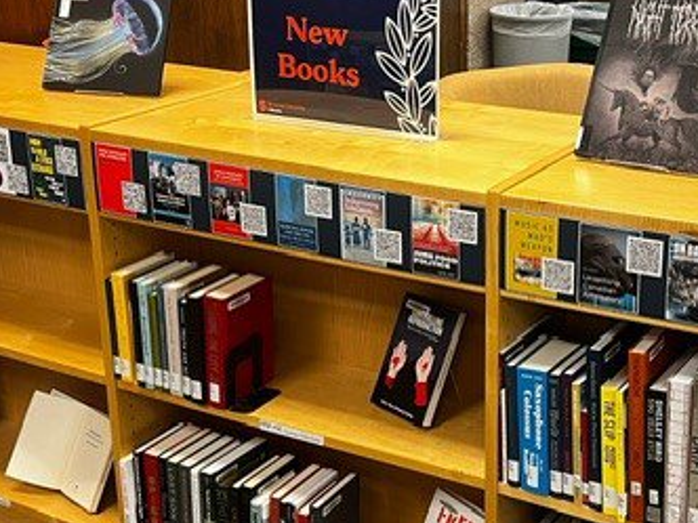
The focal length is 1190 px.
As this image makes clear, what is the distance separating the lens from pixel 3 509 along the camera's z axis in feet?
9.48

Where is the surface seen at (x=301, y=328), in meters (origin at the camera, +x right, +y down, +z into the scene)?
(-0.10, 0.15, 2.60)

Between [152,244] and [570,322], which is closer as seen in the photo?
[570,322]

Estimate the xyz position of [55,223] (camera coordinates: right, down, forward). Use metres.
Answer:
(-0.70, -0.09, 2.93)

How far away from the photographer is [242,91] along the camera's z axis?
8.76 ft

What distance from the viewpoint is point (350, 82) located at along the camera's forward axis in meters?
2.24

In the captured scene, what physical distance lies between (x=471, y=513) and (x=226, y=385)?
546 millimetres

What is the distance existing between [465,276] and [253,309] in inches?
22.7

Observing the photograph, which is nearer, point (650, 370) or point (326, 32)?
point (650, 370)

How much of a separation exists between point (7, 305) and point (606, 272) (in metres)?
1.69

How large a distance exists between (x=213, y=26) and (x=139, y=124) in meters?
1.77

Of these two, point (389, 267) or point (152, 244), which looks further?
point (152, 244)

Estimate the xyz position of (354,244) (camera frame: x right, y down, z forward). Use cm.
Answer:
(1, -3, 209)

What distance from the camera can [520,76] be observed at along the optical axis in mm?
2913

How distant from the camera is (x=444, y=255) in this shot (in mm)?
1987

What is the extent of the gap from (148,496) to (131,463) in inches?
3.2

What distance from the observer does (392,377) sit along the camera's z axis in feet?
7.59

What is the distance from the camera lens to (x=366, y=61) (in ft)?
7.24

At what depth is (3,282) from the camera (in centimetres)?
310

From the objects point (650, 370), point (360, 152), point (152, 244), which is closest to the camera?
point (650, 370)

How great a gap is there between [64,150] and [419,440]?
35.9 inches

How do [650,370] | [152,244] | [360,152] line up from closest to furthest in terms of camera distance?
[650,370] < [360,152] < [152,244]

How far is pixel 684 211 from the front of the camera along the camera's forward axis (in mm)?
1760
